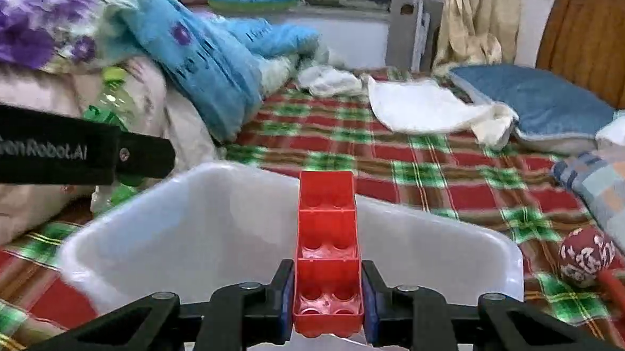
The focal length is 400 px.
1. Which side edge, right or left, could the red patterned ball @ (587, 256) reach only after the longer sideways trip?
left
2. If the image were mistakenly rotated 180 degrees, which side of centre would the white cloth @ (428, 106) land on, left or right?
left
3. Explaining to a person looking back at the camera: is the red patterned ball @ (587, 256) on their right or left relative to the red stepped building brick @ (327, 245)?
left
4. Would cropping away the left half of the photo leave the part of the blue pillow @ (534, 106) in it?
yes
